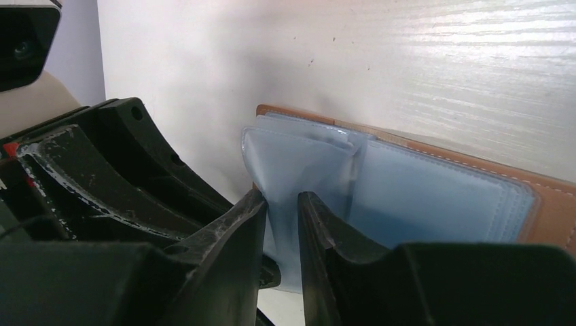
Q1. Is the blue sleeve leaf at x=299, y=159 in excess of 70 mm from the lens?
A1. Yes

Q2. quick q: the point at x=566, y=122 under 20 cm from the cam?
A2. Yes

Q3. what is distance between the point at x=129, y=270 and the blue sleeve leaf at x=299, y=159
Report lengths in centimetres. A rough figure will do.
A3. 11 cm

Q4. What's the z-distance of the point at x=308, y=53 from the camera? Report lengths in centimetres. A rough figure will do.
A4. 16 cm

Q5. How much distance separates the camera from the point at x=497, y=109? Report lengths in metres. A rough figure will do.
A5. 0.10 m

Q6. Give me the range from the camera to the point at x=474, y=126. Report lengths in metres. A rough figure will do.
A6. 0.11 m

